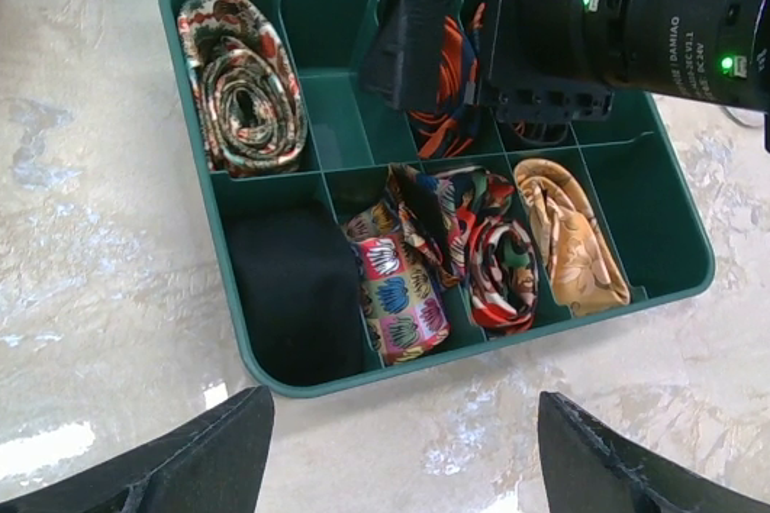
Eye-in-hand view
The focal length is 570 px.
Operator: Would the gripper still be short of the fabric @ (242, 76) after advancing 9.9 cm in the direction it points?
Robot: Yes.
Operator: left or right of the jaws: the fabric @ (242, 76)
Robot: Left.
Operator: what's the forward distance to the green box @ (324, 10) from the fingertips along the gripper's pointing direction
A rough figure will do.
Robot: Approximately 0.29 m.
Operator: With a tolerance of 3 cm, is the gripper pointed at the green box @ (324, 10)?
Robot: No.
